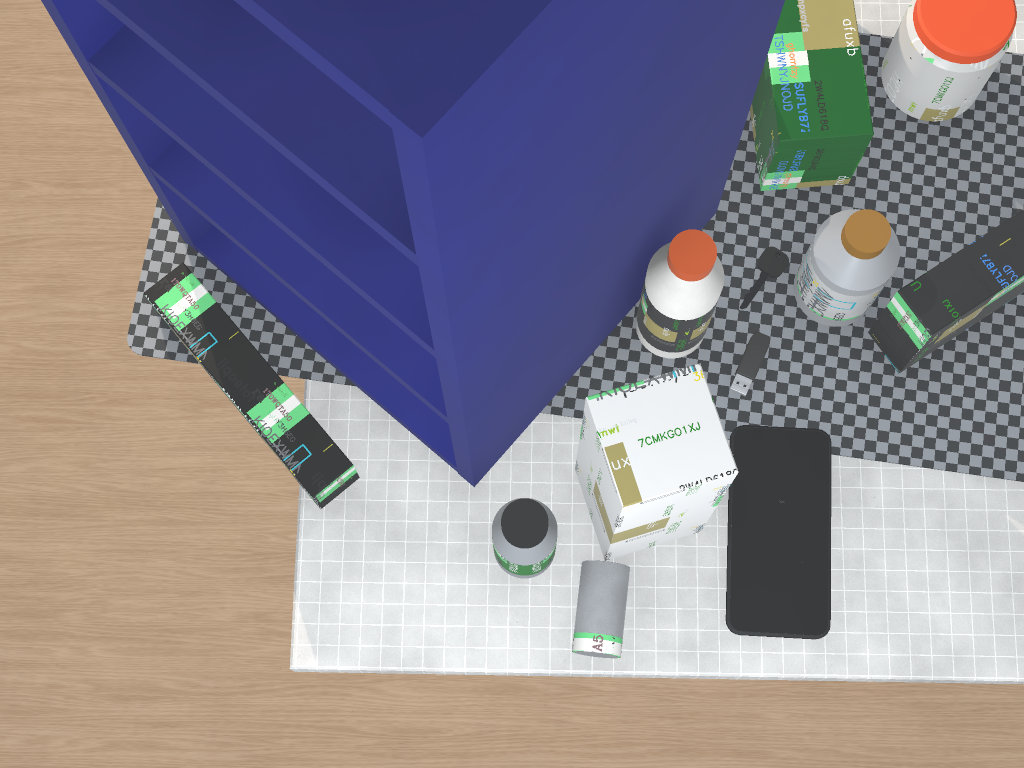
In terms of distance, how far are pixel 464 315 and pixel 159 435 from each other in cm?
139.3

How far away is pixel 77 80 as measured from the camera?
2.20 m

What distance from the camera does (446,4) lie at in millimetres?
549

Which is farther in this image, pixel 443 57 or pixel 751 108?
pixel 751 108

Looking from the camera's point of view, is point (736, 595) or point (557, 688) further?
point (557, 688)

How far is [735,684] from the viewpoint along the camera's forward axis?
1985 millimetres

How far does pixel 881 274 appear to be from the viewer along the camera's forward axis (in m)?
1.06

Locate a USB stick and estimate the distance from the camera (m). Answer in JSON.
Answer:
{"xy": [750, 362], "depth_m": 1.125}

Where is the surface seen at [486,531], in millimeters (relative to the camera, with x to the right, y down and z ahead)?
(-18, 102, 1108)

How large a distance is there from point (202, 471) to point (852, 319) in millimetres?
1138

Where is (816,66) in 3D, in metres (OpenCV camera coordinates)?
(0.209, -0.217, 1.095)

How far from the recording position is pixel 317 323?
3.704ft

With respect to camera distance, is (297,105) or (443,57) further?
(297,105)

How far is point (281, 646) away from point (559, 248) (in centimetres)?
128.4

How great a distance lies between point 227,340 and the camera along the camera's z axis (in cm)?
109.6

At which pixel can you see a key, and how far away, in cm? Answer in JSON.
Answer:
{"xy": [767, 270], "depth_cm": 114.9}

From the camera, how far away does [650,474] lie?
91.1cm

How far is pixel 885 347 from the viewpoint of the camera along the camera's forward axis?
112.5 centimetres

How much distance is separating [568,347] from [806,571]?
0.748 feet
